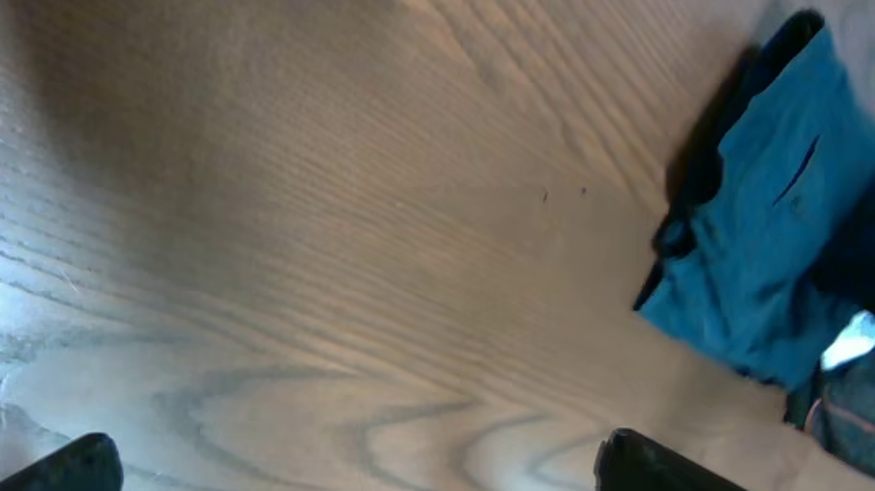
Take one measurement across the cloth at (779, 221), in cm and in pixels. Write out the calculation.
Physical size ≈ 27.2 cm
Opposite edges: (720, 360), (844, 70)
Apparent size = √((844 - 720)² + (360 - 70)²) = 315 px
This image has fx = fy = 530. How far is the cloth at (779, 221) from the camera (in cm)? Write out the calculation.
Distance from the camera = focal length × physical size / apparent size = 530 × 27.2 / 315 = 45.8 cm
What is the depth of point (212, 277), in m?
0.247
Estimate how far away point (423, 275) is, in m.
0.313
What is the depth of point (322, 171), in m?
0.260
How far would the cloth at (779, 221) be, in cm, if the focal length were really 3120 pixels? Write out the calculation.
Distance from the camera = focal length × physical size / apparent size = 3120 × 27.2 / 315 = 269.4 cm
